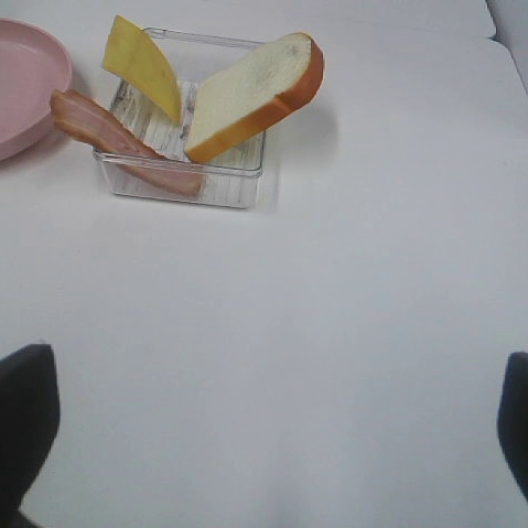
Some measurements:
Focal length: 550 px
**Out of the yellow cheese slice at [133, 57] and the bread slice at [276, 79], which is farther from where the gripper's fingertips are?**
yellow cheese slice

**Which way do you shift the gripper sideways to narrow the gap between it and the crust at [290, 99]?**
right

**If the gripper moves 780mm forward, will its fingertips undershoot the crust?**
No.

